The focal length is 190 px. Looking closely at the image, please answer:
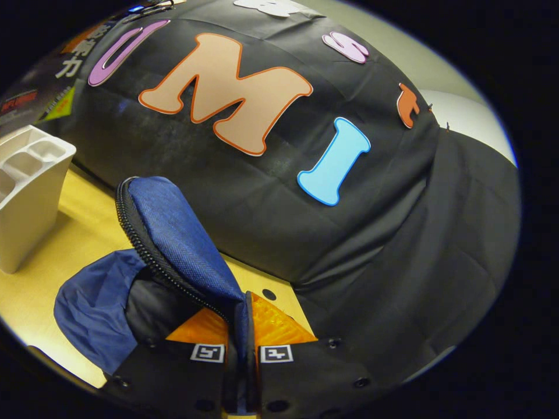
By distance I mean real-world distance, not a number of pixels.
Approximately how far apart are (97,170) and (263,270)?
68.6cm

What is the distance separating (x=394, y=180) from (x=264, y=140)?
543 mm

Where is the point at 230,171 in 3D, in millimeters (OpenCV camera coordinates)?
(-122, -111, 452)

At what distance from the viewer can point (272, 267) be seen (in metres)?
0.619

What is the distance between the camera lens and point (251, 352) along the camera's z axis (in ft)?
0.205

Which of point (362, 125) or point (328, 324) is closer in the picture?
point (362, 125)

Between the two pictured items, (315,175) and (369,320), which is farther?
(369,320)

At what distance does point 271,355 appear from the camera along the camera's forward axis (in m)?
0.058

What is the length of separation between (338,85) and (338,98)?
55 millimetres

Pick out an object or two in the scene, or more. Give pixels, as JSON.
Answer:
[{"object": "yellow counter", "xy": [46, 280]}]

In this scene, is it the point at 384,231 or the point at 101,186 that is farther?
the point at 384,231

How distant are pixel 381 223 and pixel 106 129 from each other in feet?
3.290

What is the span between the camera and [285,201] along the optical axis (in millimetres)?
524

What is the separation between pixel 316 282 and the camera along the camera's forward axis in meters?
0.688

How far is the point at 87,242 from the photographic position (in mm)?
210

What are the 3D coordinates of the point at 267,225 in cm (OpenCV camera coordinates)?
(-3.4, 5.3, 54.1)

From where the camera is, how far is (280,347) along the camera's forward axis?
6.4 cm

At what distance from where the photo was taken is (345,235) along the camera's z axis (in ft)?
2.099
